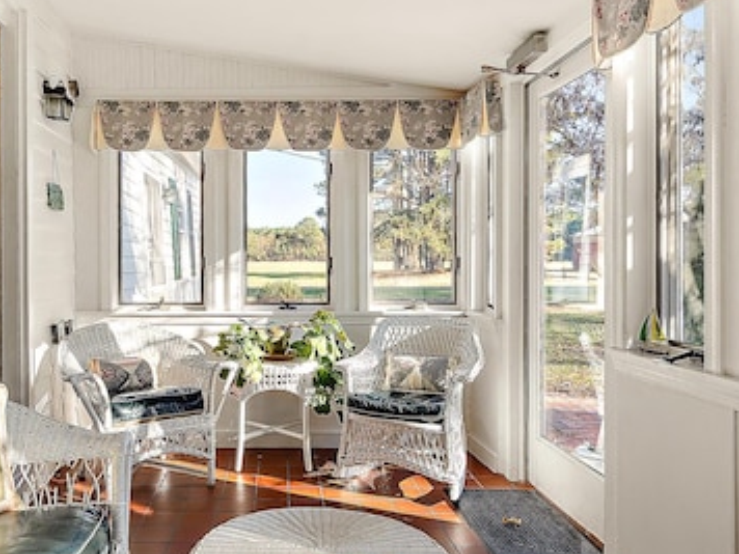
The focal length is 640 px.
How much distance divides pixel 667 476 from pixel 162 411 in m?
2.22

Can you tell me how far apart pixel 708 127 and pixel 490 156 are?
6.12 feet

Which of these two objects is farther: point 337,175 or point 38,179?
point 337,175

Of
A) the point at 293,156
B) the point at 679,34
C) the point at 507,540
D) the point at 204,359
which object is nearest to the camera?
the point at 679,34

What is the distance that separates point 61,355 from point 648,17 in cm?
280

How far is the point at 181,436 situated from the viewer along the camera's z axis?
3405 millimetres

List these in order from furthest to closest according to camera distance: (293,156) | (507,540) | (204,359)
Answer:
(293,156) → (204,359) → (507,540)

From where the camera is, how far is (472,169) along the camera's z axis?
4249 millimetres

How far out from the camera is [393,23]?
3271 millimetres

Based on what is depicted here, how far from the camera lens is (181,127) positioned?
4.02m

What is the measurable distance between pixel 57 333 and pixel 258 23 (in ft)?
6.98

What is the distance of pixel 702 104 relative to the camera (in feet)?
7.51

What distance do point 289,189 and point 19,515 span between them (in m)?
2.98

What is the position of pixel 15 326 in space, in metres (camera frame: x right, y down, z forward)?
(-1.83, 0.26, 3.10)

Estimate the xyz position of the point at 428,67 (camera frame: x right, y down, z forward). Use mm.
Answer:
(330, -1246, 3883)

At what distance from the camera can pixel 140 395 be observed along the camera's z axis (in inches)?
127

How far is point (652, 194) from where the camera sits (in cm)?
260

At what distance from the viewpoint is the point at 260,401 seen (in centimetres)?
422

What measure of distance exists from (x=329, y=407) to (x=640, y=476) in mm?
1746

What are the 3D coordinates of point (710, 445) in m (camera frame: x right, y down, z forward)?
(0.99, 0.49, 2.10)

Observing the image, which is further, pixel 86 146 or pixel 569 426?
pixel 86 146

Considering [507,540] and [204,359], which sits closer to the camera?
[507,540]

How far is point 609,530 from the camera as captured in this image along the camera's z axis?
2.65 metres
